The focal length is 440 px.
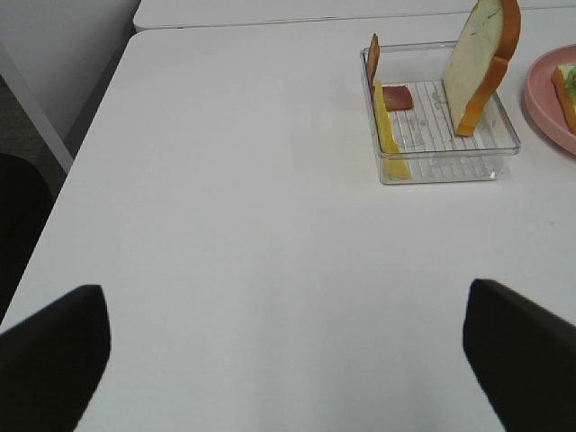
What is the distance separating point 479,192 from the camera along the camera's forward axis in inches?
17.83

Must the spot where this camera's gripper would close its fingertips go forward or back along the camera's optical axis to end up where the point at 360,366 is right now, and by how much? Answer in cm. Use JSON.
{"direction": "forward", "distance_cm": 22.2}

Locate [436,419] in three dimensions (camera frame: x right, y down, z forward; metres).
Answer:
(0.106, 0.157, 0.316)

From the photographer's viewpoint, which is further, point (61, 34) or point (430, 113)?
point (61, 34)

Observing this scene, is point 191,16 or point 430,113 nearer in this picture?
point 430,113

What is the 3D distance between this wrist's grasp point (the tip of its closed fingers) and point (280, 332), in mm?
257

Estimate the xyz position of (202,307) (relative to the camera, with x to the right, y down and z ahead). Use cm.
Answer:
(-7.2, 9.6, 38.4)

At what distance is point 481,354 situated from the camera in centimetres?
11.3

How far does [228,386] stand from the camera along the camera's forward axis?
13.38 inches

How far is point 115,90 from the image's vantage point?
599 millimetres

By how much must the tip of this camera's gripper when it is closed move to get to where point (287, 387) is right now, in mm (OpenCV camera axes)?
(1, 112, 216)

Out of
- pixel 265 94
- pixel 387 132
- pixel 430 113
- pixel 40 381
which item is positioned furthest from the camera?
pixel 265 94

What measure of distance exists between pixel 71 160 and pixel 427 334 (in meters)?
0.556

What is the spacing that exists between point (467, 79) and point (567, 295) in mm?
241

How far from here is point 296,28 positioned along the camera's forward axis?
2.212ft

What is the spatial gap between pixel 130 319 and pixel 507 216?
1.176ft

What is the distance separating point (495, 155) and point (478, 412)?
0.762 ft

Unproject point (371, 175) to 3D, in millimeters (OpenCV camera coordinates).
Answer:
(91, -23, 475)

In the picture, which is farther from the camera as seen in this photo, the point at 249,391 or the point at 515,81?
the point at 515,81

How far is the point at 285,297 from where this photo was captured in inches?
15.19

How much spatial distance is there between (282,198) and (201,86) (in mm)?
226

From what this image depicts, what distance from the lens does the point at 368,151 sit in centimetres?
49.9

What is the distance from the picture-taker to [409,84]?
0.573 m

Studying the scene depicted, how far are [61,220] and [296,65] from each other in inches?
14.00

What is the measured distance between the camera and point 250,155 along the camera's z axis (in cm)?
50.5

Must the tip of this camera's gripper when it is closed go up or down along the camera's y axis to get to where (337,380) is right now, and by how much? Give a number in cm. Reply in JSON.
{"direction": "down", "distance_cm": 10.7}

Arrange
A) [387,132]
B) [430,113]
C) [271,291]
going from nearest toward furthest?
[271,291], [387,132], [430,113]
